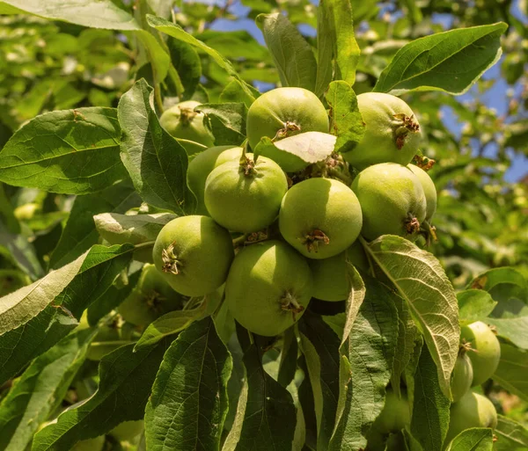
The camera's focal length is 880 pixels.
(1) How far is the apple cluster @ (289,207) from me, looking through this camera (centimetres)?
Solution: 37.9 cm
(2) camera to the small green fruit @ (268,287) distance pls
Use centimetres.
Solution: 37.4 cm
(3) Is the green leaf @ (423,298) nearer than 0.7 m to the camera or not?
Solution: yes
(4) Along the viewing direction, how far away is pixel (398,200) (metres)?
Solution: 0.383 m
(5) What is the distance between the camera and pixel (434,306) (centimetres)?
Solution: 38.3 cm
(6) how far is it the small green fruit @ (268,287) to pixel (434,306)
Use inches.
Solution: 2.9 in
